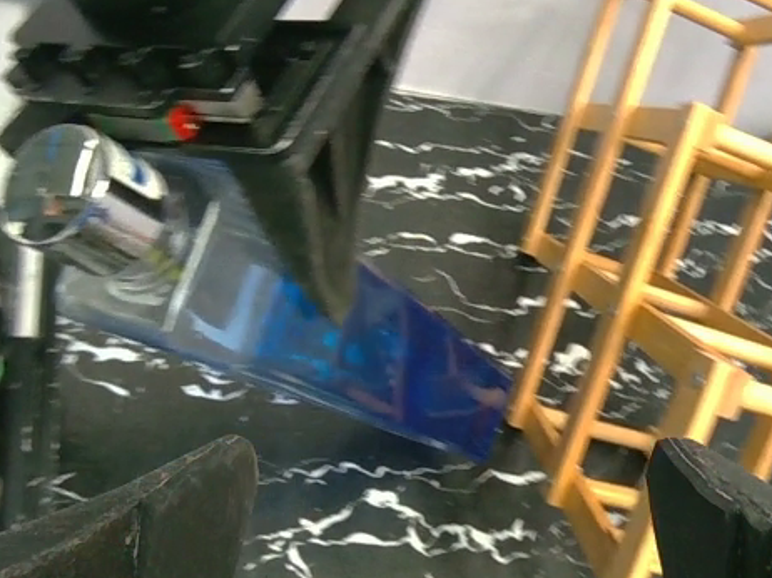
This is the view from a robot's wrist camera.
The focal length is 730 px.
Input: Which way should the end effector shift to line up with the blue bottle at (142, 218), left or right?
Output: From what I can see, left.
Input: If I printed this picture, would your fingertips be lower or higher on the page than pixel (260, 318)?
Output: The fingertips are lower in the picture.
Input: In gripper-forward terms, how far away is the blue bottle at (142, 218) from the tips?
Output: 0.070 metres.
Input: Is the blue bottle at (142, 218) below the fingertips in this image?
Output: No.
